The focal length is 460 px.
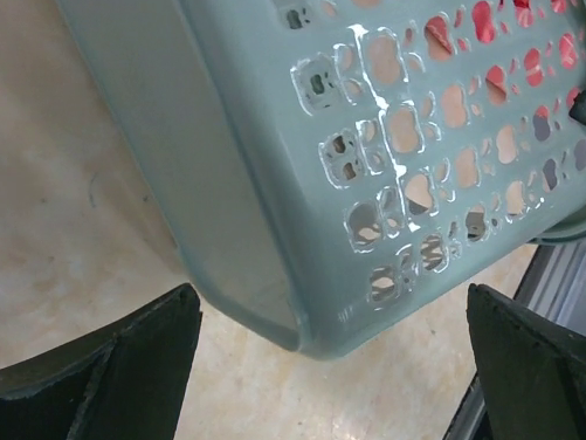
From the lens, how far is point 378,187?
134mm

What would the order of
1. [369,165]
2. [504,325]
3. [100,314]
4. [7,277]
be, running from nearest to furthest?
[504,325]
[369,165]
[7,277]
[100,314]

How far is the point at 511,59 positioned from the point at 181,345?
147 mm

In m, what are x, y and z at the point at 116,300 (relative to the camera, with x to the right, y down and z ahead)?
(-0.094, 0.043, 0.250)

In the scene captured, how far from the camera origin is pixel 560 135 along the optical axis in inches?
7.04

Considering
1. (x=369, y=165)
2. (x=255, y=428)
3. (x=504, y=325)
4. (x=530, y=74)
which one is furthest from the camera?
(x=255, y=428)

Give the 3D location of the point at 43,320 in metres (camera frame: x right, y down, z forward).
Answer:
(-0.121, 0.049, 0.230)

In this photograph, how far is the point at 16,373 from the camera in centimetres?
8.3

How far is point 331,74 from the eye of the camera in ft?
0.400

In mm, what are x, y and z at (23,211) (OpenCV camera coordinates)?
(-128, -4, 228)

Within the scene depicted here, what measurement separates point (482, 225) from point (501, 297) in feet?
0.151

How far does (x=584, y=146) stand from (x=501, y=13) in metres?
0.074

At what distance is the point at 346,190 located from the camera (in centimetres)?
12.8

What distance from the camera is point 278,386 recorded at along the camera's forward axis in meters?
0.307

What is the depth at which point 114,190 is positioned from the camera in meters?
0.252

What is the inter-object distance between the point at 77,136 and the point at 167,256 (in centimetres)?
7.8

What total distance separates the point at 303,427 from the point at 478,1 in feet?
0.924

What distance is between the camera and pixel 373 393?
1.180ft

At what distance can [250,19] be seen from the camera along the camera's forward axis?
4.32 inches

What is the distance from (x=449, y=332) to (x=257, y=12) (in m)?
0.382

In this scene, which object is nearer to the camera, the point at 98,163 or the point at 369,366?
the point at 98,163

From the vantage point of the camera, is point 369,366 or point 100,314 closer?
point 100,314

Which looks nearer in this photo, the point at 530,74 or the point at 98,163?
the point at 530,74
